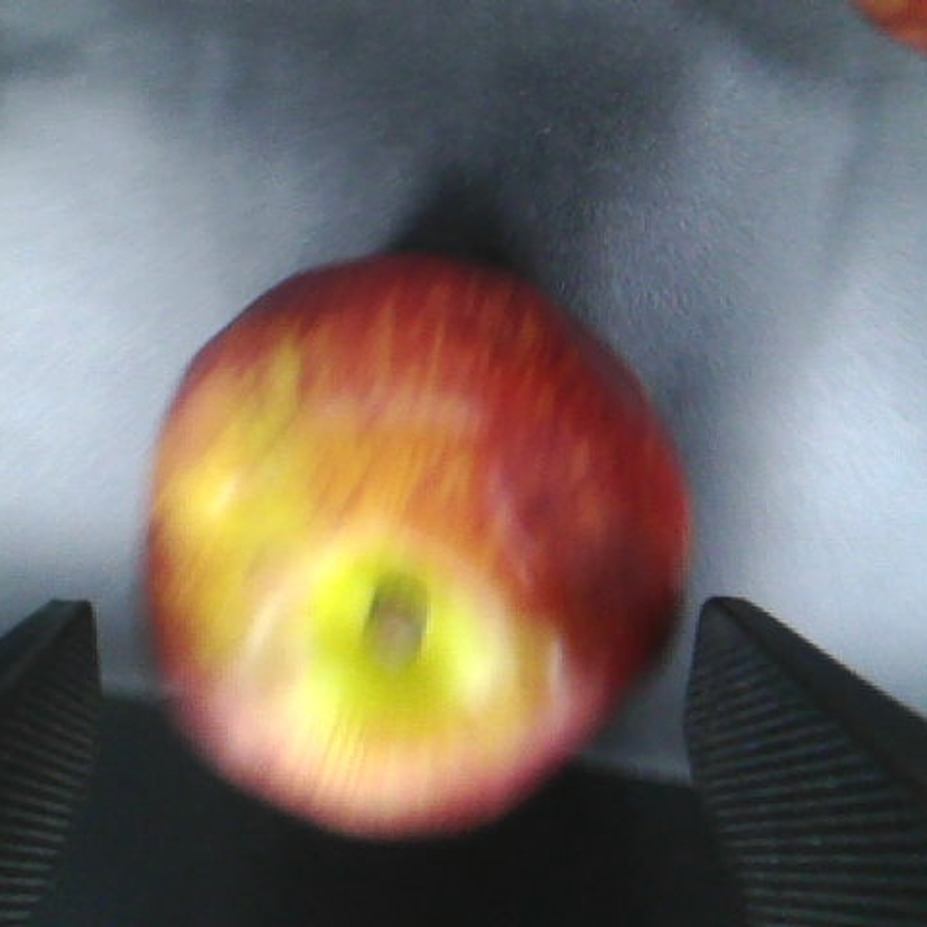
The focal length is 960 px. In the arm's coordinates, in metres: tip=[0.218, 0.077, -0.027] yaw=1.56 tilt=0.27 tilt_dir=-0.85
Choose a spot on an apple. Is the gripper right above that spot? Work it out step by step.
Apple: at (420, 535)
Spot straight below the gripper: (388, 675)
Error right in the image: about 0.005 m
Error up in the image: about 0.029 m
Image right, in the arm's axes = (cos(yaw), sin(yaw)) = (cos(1.56), sin(1.56)) = (0.011, 1.000)
Image up, in the arm's axes = (-sin(yaw), cos(yaw)) = (-1.000, 0.011)
Move = error right * image right + error up * image up = 0.005 * (0.011, 1.000) + 0.029 * (-1.000, 0.011) = (-0.029, 0.005) m
Goal = tip + move = (0.218, 0.077) + (-0.029, 0.005) = (0.189, 0.082) m
Distance to move = sqrt((-0.029)^2 + 0.005^2) = 0.029 m
Lined up (within 0.02 m)? 0.029 >= 0.02, so no
